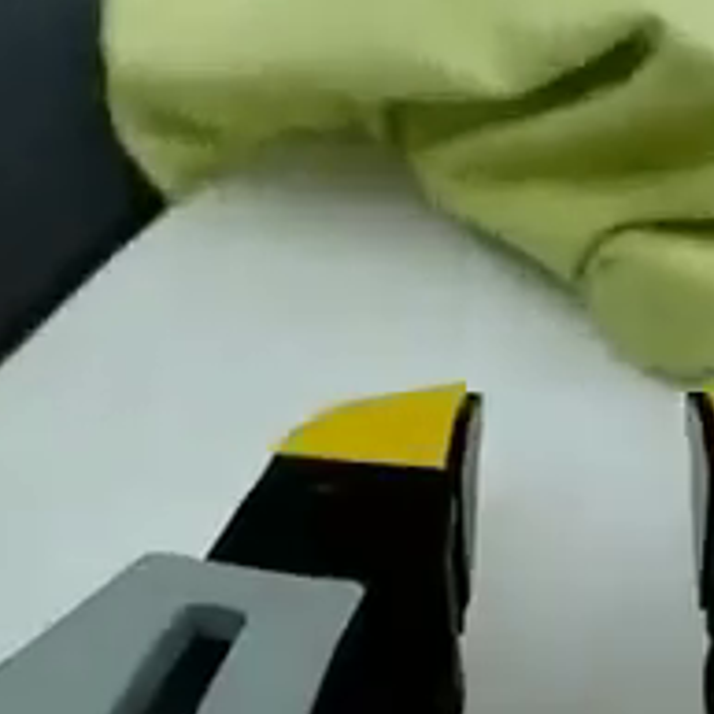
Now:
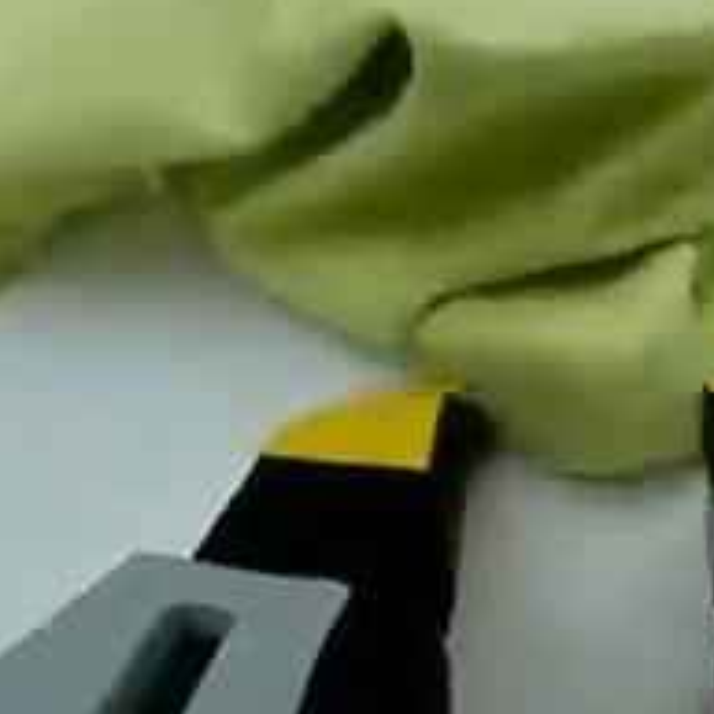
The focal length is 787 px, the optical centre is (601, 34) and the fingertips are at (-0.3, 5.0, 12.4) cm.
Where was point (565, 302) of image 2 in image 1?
[705, 245]
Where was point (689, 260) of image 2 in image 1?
out of view
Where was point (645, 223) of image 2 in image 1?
out of view
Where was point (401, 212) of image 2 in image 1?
[589, 166]
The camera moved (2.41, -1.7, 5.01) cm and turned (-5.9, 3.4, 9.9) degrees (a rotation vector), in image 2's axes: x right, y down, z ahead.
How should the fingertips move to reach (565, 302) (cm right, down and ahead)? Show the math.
In image 1: (705, 245)
Lens distortion: small
With the camera's turn undone = (705, 245) rotated by (5.9, -3.4, -9.9) degrees = (683, 143)
Disparity in y = 143 - 302 = -159 px
Pixels from centre = 143 - 34 = 109 px
Depth = (focal length * move down - pixels from centre * move ahead) / disparity = (787 * (-1.7) - 109 * 5.01) / (-159) = (-1337.9 - 546.09) / (-159) = -1883.99 / (-159) = 11.8 cm
Right of the camera ≈ -0.6 cm
Down from the camera ≈ 4.2 cm
From the fingertips = (right, down, depth) - fingertips = (-0.6, 4.2, 11.8) - (-0.3, 5.0, 12.4) = (-0.3, -0.8, -0.6) cm
Between the fingers? yes
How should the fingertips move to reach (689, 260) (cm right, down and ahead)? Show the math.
In image 1: out of view, so can't triangulate
Depth ≈ 13.2 cm
Right of the camera = (x - centre x) * depth / focal length = (689 - 601) * 13.2 / 787 = 1.5 cm
Down from the camera = (y - centre y) * depth / focal length = (260 - 34) * 13.2 / 787 = 3.8 cm
From the fingertips = (right, down, depth) - fingertips = (1.5, 3.8, 13.2) - (-0.3, 5.0, 12.4) = (1.8, -1.2, 0.8) cm
Between the fingers? maybe
